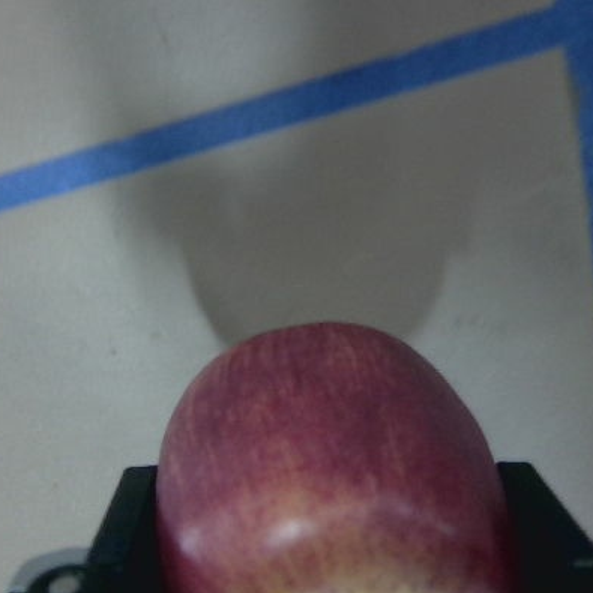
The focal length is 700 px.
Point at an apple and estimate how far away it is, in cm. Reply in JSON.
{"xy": [325, 467], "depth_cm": 11.8}
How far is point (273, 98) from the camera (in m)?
0.181
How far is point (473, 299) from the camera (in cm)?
19.8
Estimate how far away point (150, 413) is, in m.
0.219
